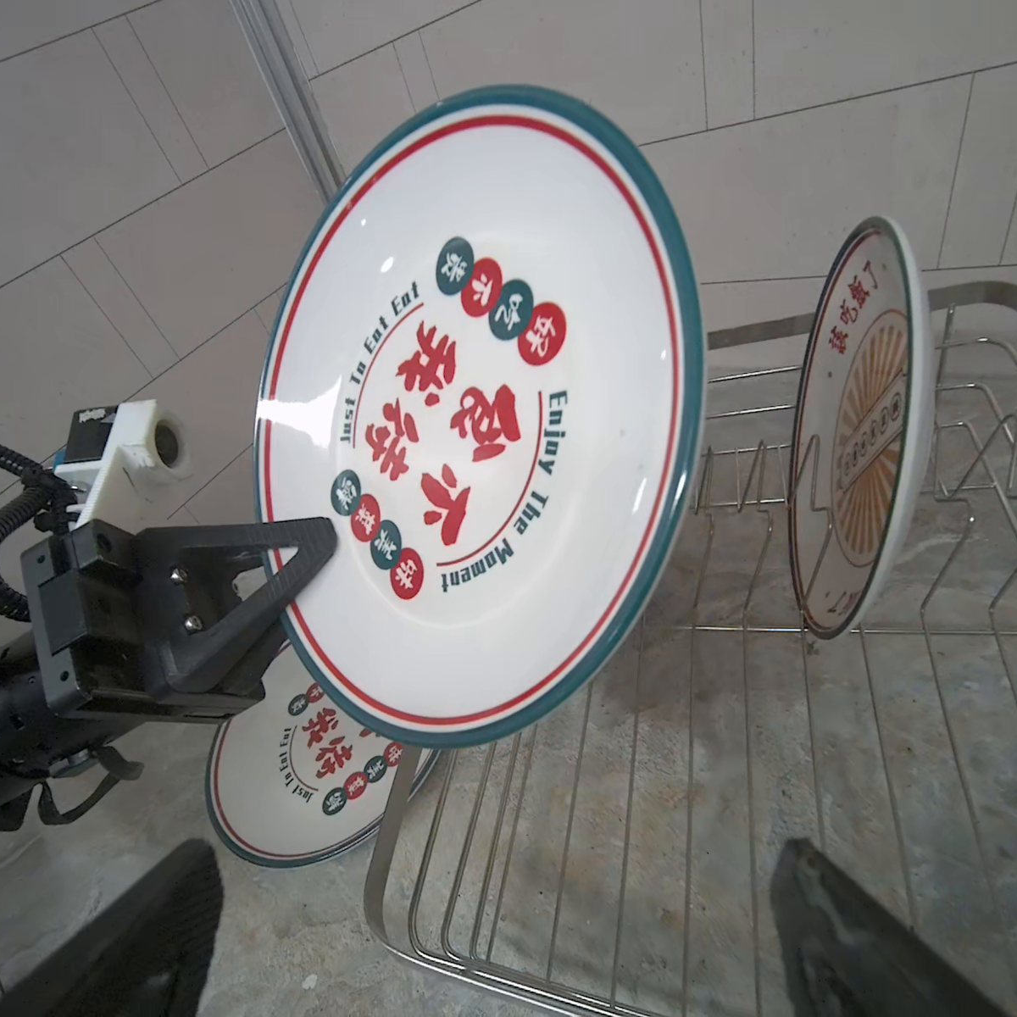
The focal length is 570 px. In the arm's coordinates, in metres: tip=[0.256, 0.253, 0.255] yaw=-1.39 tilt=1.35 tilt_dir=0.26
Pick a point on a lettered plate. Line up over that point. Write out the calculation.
Lettered plate: pixel (479, 414)
Where the gripper would land: below the image
Offset right in the image ≈ 0.003 m
Offset up in the image ≈ 0.140 m
Image right, in the arm's axes = (cos(yaw), sin(yaw)) = (cos(-1.39), sin(-1.39)) = (0.180, -0.984)
Image up, in the arm's axes = (-sin(yaw), cos(yaw)) = (0.984, 0.180)
Move = offset right · image right + offset up · image up = 0.003 · (0.180, -0.984) + 0.140 · (0.984, 0.180) = (0.138, 0.022) m
Goal = tip + move = (0.256, 0.253) + (0.138, 0.022) = (0.394, 0.275) m
Distance to move = √(0.138² + 0.022²) = 0.140 m
Already lined up (within 0.02 m)? 0.140 ≥ 0.02, so no
